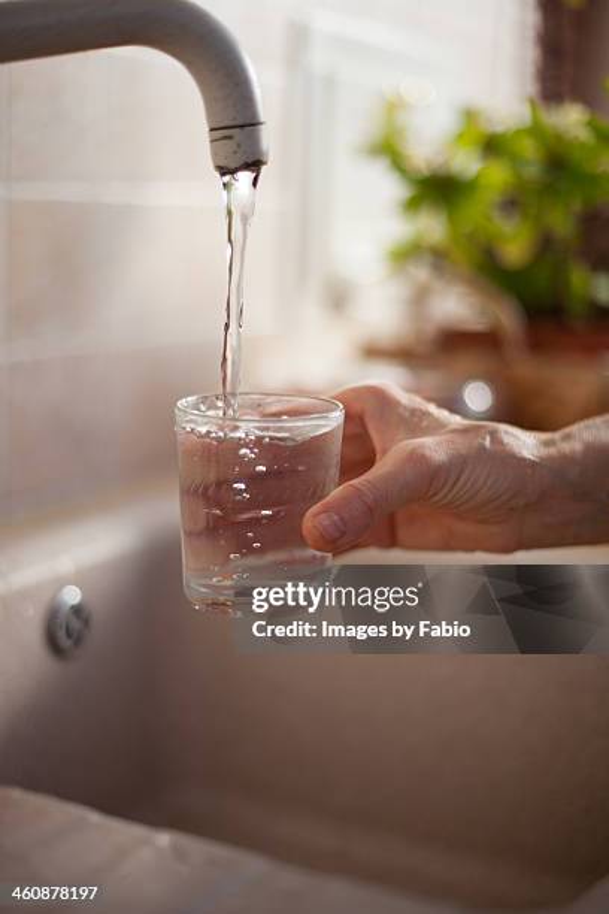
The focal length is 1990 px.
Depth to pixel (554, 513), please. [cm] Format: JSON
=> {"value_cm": 94.2}
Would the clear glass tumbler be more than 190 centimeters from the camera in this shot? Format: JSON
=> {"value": false}
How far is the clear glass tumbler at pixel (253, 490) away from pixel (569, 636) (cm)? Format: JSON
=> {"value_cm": 15.4}
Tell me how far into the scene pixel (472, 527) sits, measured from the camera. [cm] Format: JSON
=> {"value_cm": 93.8}
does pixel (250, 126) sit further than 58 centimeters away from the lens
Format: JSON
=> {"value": true}
